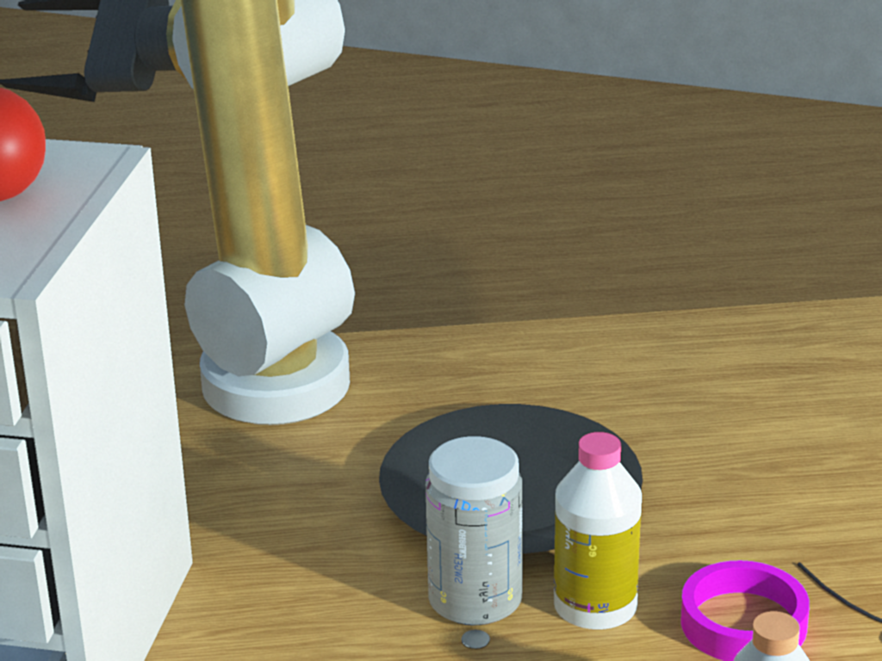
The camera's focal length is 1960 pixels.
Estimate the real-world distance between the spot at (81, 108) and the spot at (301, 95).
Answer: ~0.52m.
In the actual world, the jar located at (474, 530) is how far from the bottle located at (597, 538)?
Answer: ~0.09m.
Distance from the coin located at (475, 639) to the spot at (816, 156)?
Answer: ~3.03m.
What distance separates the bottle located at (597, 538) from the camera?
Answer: ~1.42m.
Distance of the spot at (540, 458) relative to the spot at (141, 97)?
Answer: ~3.17m.
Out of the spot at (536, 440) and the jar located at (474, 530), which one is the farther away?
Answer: The spot at (536, 440).
